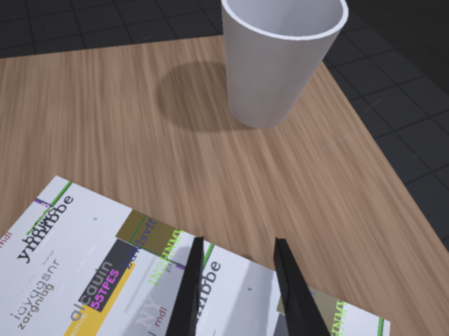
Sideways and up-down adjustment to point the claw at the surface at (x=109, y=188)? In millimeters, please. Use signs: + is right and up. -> -92, 12
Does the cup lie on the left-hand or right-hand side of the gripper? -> right
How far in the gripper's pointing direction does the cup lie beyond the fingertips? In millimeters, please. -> 52
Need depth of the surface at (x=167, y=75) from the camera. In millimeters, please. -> 262
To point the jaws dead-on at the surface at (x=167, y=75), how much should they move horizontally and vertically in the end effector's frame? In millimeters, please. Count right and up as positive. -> -63, 77
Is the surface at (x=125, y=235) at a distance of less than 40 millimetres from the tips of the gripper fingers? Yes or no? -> no
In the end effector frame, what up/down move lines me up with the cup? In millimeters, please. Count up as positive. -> 99
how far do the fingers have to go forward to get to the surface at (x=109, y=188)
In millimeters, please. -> 48
